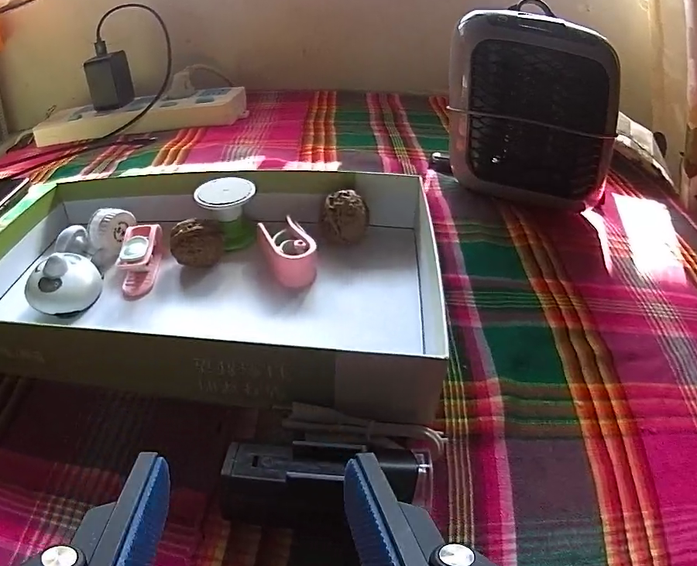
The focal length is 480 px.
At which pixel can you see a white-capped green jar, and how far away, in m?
[227,206], 0.243 m

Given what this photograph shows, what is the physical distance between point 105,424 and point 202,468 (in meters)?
0.05

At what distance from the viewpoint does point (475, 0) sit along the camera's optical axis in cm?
49.3

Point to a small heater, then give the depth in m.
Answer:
(535, 113), 0.279 m

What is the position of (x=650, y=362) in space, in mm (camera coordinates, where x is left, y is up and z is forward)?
(-156, -33, 205)

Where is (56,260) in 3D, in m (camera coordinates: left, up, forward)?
(0.146, 0.015, 0.211)

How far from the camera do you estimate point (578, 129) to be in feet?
0.90

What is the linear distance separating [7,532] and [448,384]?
0.598 ft

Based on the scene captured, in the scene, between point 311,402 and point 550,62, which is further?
point 550,62

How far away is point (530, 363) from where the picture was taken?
0.660ft

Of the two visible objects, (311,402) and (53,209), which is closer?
(311,402)

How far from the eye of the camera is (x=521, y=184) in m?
0.31

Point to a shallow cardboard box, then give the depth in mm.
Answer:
(194, 368), 161 mm

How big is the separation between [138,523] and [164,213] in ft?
0.79

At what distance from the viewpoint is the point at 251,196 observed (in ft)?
0.82

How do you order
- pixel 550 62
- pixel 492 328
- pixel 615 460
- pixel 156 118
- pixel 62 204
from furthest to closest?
pixel 156 118
pixel 62 204
pixel 550 62
pixel 492 328
pixel 615 460

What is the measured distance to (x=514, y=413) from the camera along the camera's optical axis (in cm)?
17.9

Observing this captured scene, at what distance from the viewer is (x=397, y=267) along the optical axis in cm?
25.1

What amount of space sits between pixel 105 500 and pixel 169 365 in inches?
2.18

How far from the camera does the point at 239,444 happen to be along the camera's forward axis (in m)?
0.14
